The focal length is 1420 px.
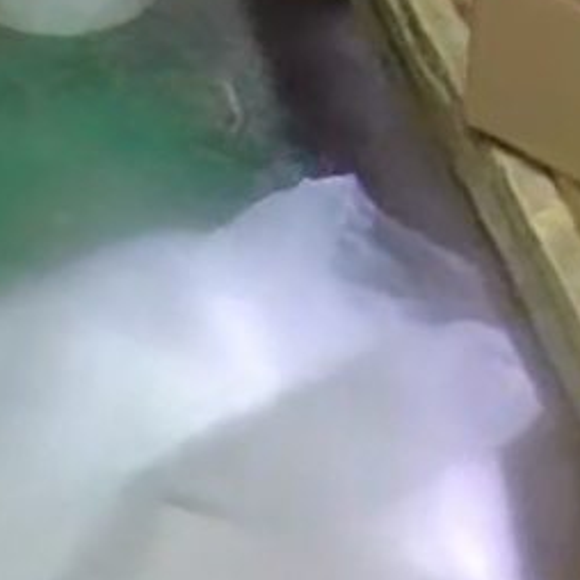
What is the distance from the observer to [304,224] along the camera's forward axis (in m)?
1.589

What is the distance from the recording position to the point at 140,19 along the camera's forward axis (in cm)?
219.2

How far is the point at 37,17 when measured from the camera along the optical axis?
222.3cm

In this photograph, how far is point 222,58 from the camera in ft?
7.081

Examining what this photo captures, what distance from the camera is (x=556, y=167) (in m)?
0.650

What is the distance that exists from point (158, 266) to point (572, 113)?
1.018 metres

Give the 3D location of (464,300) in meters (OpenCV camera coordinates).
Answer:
(0.185, 0.011, 1.503)

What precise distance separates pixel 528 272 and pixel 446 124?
127 millimetres

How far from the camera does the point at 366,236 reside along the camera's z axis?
1.574 meters

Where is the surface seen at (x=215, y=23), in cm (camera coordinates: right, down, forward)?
(-11.2, -40.2, 214.7)

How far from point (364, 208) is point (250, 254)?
13.7cm

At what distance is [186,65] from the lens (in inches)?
86.16

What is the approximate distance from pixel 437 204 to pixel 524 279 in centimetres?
114.8

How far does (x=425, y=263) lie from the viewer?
155.0cm

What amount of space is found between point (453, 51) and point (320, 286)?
33.01 inches

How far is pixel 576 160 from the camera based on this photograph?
25.26 inches

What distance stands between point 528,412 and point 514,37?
73.1cm

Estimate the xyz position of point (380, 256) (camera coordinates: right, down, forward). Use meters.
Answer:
(0.100, -0.037, 1.569)
